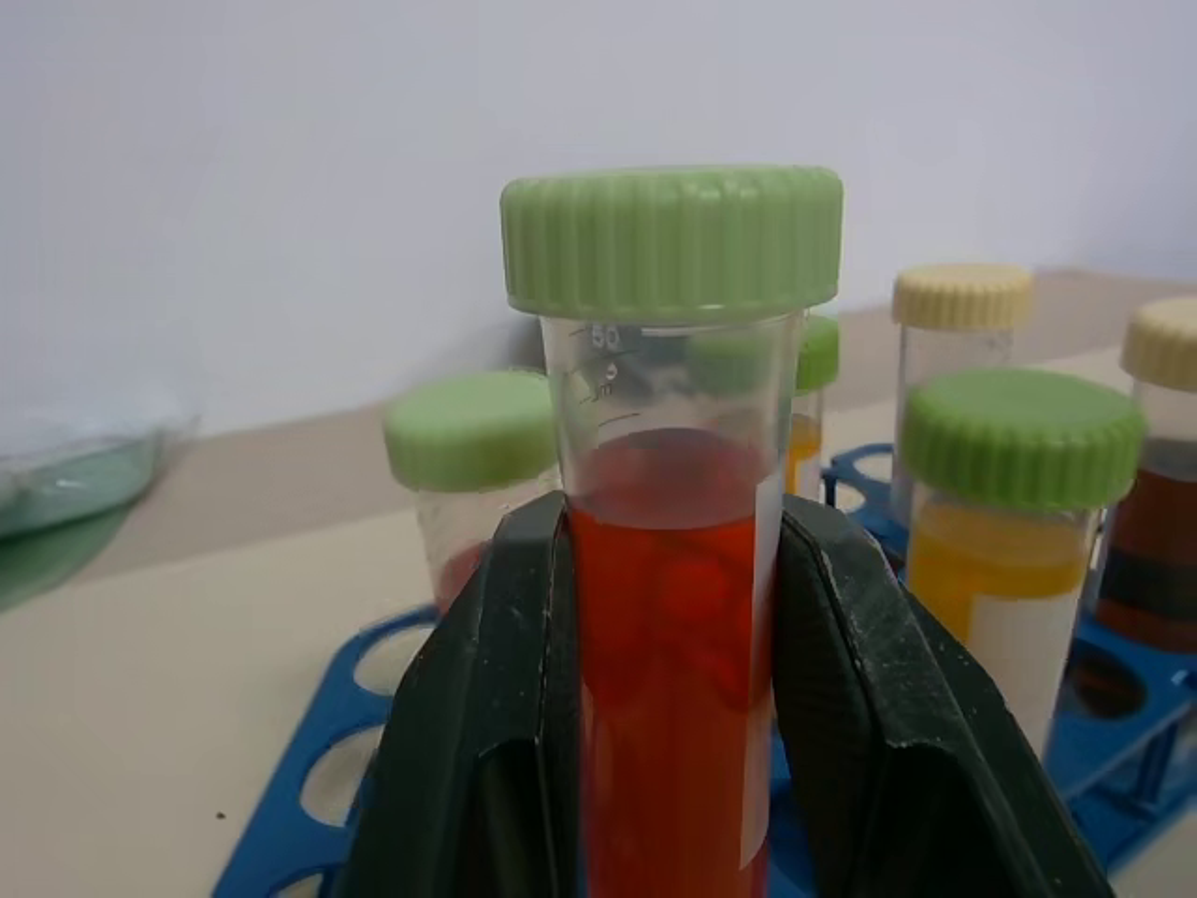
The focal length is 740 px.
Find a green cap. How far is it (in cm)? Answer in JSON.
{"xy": [649, 244], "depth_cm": 6.3}
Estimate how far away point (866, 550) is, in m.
0.076
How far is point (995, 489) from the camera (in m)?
0.113
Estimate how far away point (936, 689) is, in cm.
6.0
